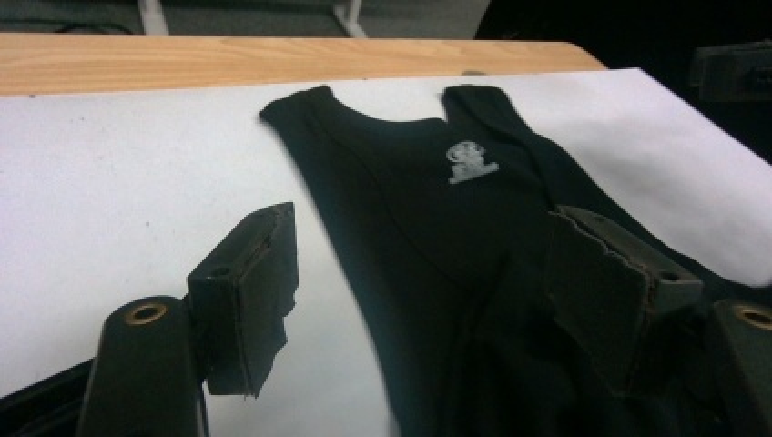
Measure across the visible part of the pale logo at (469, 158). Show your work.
Actual span ≈ 2.5 cm
Opposite edges: (464, 140), (475, 177)
Span in the image = √((475 - 464)² + (177 - 140)²) = 39 px
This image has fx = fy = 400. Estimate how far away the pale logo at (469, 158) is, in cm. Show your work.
Depth = focal length × actual span / span in the image = 400 × 2.5 / 39 = 25.6 cm
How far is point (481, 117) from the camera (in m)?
0.29
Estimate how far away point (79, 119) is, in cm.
20.4
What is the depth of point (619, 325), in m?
0.07
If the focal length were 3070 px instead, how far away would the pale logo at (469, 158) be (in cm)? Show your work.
Depth = focal length × actual span / span in the image = 3070 × 2.5 / 39 = 196.8 cm
